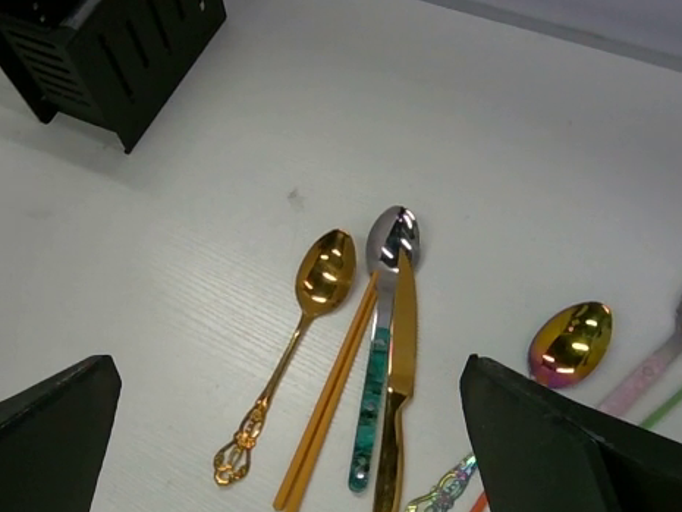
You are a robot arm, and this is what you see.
What depth would a depth sensor at the camera report for the iridescent spoon located at column 571, row 342?
0.396 meters.

Please determine how far apart the iridescent spoon located at column 571, row 342 and pixel column 99, row 257 are.
0.369 meters.

Estimate how far pixel column 118, row 18 lies from pixel column 395, row 486 in the physical scene.
0.406 meters.

Which is further into the scene, pixel column 385, row 506 or pixel column 99, row 257?
Pixel column 99, row 257.

Find the difference in distance from the camera, pixel column 210, row 267 versus pixel column 395, row 486.
0.086 meters.

